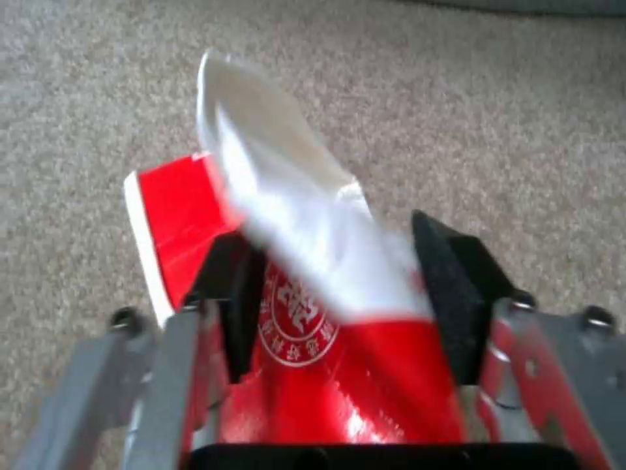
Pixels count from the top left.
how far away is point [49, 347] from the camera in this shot 123 mm
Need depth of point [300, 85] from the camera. 184 mm
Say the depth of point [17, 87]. 171 mm
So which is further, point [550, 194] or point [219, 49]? Point [219, 49]
